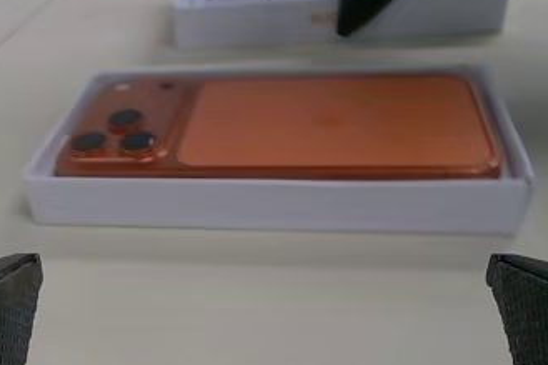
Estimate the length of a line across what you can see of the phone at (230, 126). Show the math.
Real span: about 15.9 cm
Opposite edges: (74, 126), (492, 126)
Apparent span = 492 - 74 = 418 px
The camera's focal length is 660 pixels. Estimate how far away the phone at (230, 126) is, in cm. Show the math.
Distance from the camera = focal length * real span / apparent span = 660 * 15.9 / 418 = 25.1 cm
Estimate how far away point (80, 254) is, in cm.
23.5
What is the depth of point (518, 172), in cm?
21.6
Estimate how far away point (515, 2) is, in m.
0.389
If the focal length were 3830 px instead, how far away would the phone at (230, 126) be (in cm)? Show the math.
Distance from the camera = focal length * real span / apparent span = 3830 * 15.9 / 418 = 145.7 cm
